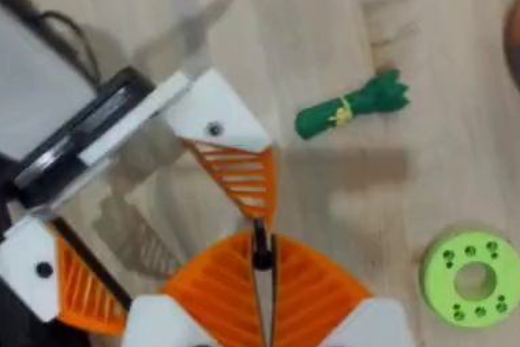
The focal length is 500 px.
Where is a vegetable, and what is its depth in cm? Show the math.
Position in the image: (351, 104)
Endpoints: (297, 135), (404, 84)
Size in the image = √((404 − 297)² + (135 − 84)²) = 119 px
Real size ≈ 9.7 cm
Distance = focal length × real size / size in the image = 500 × 9.7 / 119 = 40.8 cm
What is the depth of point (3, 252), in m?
0.29
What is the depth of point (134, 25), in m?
0.44
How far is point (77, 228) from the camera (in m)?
0.47
